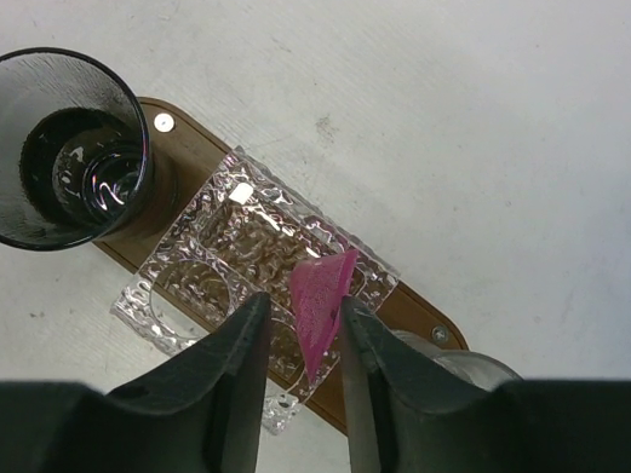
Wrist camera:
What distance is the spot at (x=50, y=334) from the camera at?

317 millimetres.

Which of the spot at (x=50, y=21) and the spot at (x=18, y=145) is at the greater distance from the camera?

The spot at (x=50, y=21).

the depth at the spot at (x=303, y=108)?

333 millimetres.

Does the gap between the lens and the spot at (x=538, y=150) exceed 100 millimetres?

Yes.

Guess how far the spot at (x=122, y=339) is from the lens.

320 millimetres.

